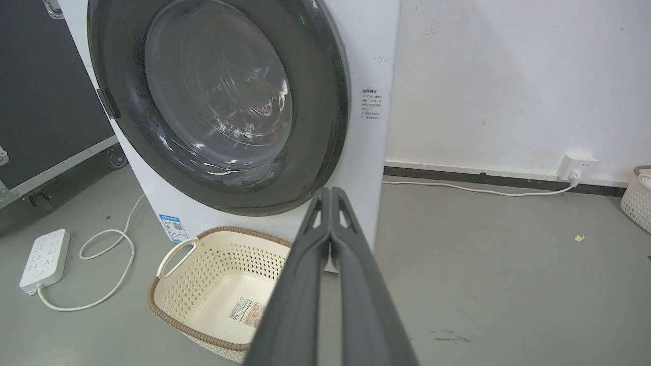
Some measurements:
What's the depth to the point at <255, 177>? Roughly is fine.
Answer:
Estimated at 20 in.
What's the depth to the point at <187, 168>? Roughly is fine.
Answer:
Estimated at 21 in.
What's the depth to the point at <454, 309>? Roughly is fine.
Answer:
Estimated at 23 in.
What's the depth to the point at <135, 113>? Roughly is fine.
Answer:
Estimated at 19 in.
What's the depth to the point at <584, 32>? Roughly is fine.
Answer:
Estimated at 26 in.
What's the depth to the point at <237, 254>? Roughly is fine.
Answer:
Estimated at 26 in.
